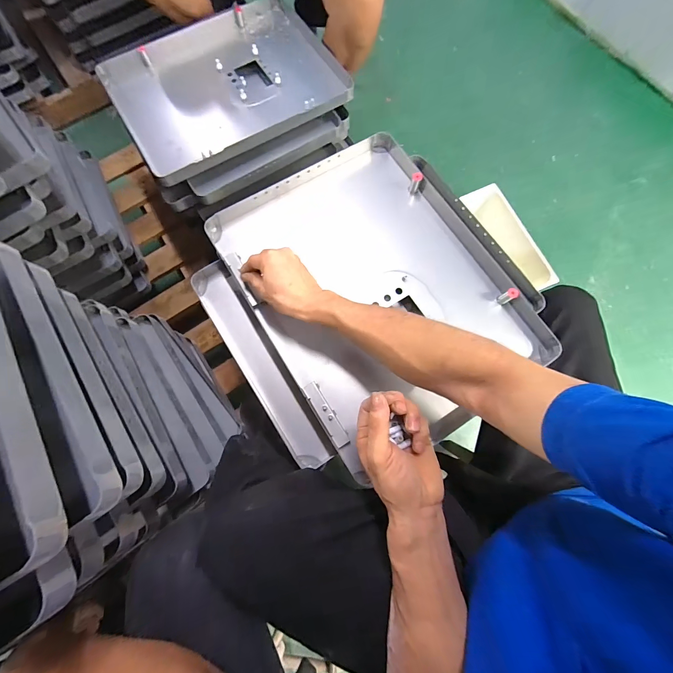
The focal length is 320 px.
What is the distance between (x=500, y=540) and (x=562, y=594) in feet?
0.318

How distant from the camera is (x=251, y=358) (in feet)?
1.643

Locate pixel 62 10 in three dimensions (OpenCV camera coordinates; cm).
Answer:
(-80.9, -96.1, 92.8)

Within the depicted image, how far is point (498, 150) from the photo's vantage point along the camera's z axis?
3.616ft

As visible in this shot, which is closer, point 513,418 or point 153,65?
point 513,418

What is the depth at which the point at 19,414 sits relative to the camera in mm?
257

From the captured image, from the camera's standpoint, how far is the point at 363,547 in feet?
1.131

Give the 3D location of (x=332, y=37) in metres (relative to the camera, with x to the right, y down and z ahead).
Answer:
(-0.010, -0.665, 0.702)

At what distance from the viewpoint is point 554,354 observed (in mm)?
460

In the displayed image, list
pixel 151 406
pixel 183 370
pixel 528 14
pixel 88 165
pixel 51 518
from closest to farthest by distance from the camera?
pixel 51 518
pixel 151 406
pixel 183 370
pixel 88 165
pixel 528 14

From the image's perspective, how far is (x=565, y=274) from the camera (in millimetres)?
1014

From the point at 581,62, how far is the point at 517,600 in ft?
5.247

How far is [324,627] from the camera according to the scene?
1.036ft

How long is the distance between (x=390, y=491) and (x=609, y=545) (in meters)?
0.180

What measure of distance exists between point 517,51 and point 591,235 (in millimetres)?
791

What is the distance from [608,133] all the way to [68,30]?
175.3 cm

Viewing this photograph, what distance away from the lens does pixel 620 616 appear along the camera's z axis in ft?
0.714

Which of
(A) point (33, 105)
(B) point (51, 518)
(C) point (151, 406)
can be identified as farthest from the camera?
(A) point (33, 105)

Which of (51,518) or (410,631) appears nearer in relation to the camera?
(51,518)

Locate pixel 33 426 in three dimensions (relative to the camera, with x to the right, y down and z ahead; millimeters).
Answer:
(-252, 75, 262)

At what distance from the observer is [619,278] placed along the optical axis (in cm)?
96.9

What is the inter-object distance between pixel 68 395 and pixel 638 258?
1409 millimetres
